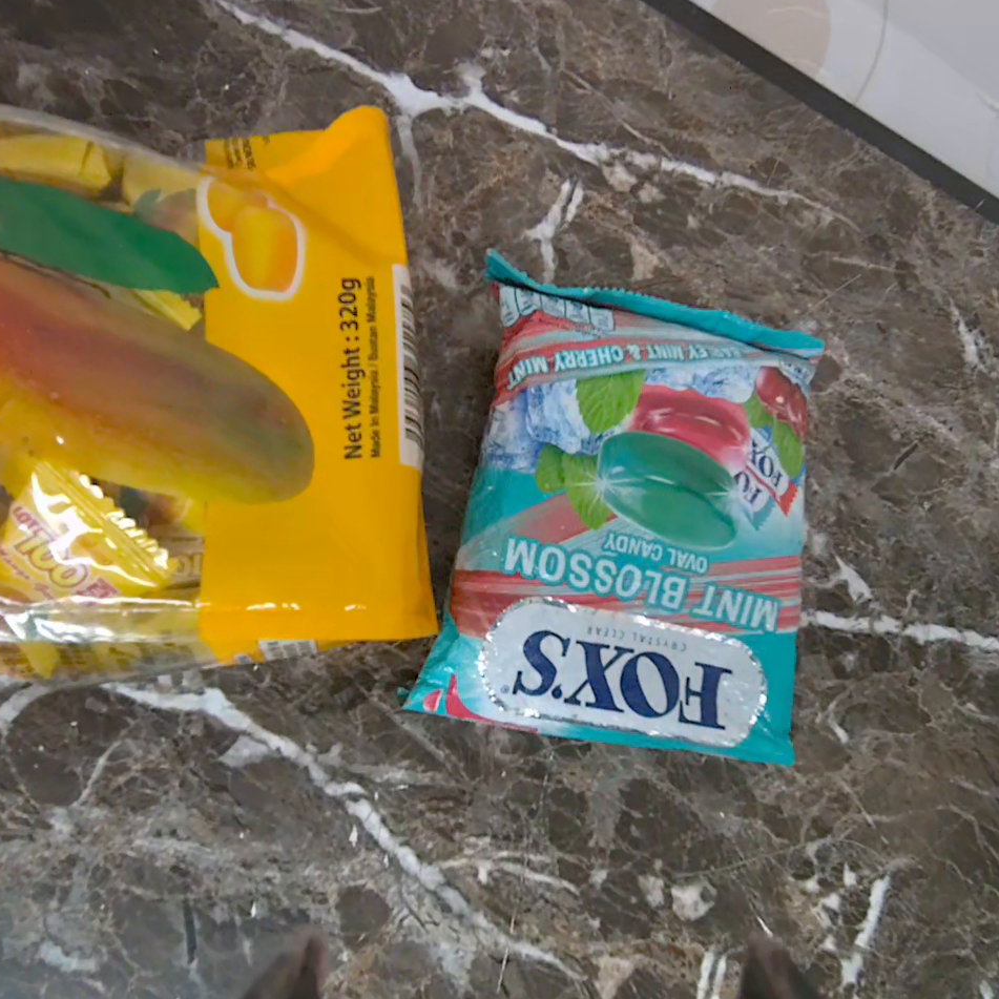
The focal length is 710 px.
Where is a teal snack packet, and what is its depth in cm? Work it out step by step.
Pixel: (624, 607)
Endpoints: (472, 485), (802, 546)
Size in the image = sqrt((802 - 472)^2 + (546 - 485)^2) = 336 px
True size: about 11.4 cm
Distance from the camera = focal length * true size / size in the image = 710 * 11.4 / 336 = 24.1 cm
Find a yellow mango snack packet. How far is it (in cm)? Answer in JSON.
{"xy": [112, 467], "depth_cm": 15.5}
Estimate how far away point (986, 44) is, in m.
0.307
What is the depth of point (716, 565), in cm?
22.7
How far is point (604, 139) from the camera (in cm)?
28.3
